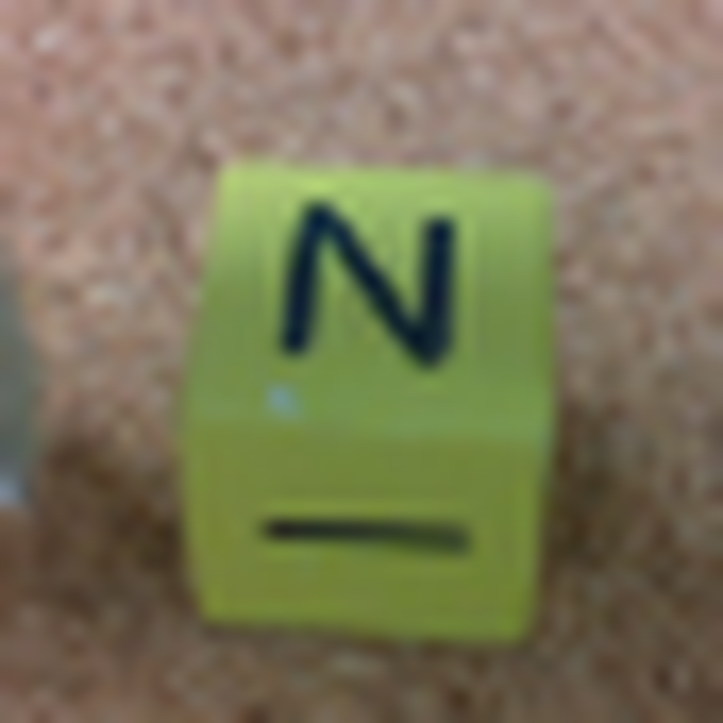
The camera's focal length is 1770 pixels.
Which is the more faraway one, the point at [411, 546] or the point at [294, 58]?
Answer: point at [294, 58]
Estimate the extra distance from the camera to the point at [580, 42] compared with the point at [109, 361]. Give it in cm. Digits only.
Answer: 4
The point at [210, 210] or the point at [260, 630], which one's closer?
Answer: point at [260, 630]
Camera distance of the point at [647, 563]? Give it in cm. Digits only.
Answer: 19
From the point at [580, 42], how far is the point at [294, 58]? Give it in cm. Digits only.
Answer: 4
